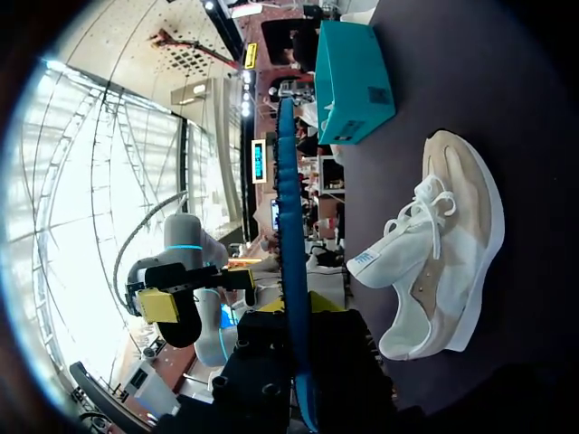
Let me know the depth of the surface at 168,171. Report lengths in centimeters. Roughly 490.2 cm from the viewpoint.
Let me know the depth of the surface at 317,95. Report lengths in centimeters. Roughly 64.4 cm from the viewpoint.
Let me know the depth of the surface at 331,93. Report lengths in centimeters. Roughly 64.2 cm from the viewpoint.
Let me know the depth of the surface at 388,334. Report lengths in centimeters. Roughly 19.8 cm from the viewpoint.
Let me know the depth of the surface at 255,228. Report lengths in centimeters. Roughly 790.5 cm from the viewpoint.
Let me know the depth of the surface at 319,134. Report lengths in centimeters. Roughly 67.3 cm from the viewpoint.
